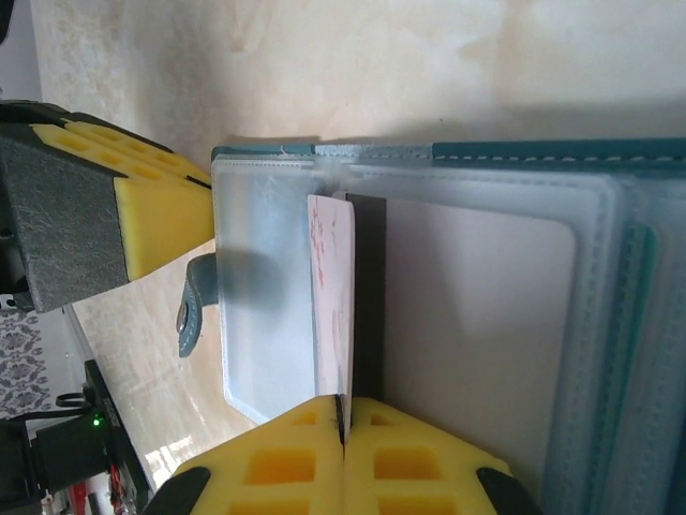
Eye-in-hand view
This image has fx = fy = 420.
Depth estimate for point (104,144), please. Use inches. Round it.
Around 6 in.

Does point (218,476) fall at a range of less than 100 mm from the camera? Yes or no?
yes

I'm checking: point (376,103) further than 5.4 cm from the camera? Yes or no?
yes

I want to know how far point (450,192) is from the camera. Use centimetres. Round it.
Looks like 8 cm.

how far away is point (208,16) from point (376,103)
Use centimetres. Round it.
Straight line: 10 cm.

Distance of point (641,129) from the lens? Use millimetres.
Somewhere near 61 mm.

